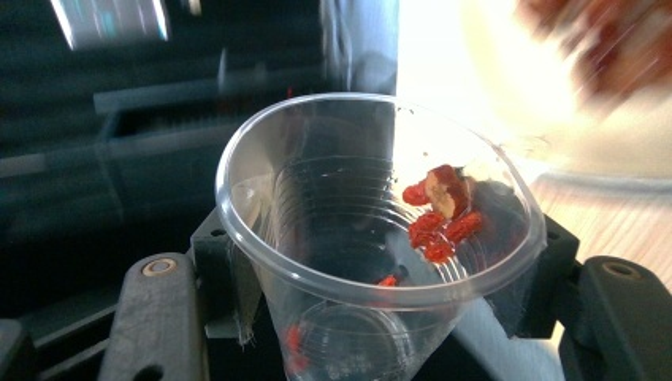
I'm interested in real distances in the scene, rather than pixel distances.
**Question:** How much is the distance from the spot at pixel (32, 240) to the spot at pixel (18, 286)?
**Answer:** 15.2 cm

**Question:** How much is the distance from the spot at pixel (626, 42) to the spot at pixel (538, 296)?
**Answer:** 7.1 cm

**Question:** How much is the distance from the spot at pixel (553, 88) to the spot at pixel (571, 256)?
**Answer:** 6.5 cm

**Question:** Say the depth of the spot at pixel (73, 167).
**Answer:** 123.2 cm

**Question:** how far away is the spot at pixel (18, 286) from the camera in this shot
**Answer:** 112.2 cm

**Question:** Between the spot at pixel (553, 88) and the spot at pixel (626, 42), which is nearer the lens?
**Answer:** the spot at pixel (626, 42)

